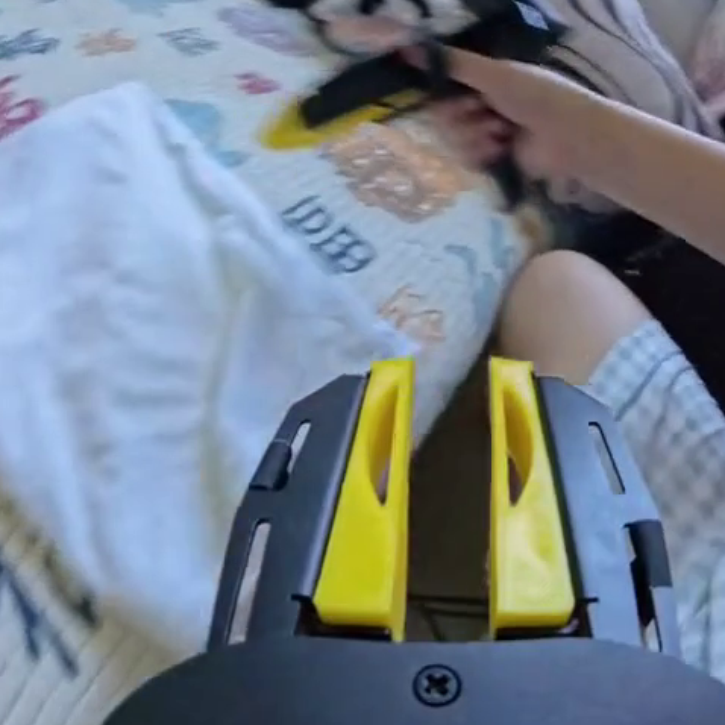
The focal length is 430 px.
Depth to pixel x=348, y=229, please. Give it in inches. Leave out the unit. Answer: 14.8
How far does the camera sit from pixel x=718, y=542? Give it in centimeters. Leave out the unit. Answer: 20.1
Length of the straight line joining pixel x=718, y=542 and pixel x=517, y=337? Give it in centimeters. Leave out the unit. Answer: 29.0
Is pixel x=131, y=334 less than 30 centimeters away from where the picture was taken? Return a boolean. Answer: true
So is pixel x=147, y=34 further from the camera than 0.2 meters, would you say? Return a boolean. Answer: true
